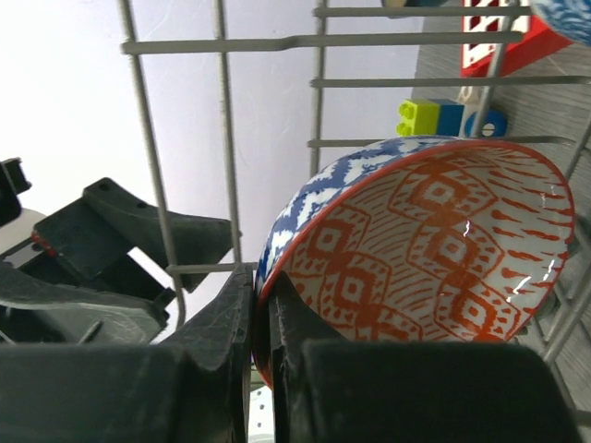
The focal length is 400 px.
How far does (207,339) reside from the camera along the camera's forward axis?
78 mm

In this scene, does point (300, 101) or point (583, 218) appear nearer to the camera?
point (583, 218)

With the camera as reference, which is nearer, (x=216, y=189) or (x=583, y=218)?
(x=583, y=218)

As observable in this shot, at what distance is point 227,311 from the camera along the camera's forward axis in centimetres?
9.6

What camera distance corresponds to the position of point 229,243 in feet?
0.735

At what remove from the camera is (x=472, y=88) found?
12.53 inches

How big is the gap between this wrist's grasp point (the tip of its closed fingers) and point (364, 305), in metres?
0.051

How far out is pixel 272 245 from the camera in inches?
4.54

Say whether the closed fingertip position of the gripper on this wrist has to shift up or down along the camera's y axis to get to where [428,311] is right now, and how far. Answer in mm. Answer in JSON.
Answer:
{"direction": "down", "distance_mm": 19}

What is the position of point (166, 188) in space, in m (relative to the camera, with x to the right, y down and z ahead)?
(-0.208, -0.053, 0.633)

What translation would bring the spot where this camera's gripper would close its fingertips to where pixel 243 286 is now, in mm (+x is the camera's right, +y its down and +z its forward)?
(-2, -1, -33)

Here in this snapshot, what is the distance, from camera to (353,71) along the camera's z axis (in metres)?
0.568

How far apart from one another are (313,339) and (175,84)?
551 mm

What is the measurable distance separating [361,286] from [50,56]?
0.565 metres

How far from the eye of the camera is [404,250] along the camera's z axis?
170 mm

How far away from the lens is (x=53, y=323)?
7.77 inches

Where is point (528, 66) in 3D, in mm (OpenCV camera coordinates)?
(161, -107, 287)

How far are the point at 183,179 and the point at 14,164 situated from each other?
38.3 cm

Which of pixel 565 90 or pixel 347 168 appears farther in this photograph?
pixel 565 90

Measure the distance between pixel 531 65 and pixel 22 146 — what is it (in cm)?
64.9

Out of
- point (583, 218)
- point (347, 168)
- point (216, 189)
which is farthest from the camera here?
point (216, 189)

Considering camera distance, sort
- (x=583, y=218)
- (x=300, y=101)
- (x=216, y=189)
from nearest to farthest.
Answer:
(x=583, y=218), (x=300, y=101), (x=216, y=189)

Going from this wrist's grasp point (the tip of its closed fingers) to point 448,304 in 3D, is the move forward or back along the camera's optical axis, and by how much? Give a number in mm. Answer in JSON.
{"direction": "forward", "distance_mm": 26}

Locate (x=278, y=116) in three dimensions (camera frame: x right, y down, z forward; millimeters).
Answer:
(-26, -155, 592)

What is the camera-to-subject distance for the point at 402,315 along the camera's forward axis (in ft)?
0.578

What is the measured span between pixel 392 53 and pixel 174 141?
337mm

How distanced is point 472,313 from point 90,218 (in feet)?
0.760
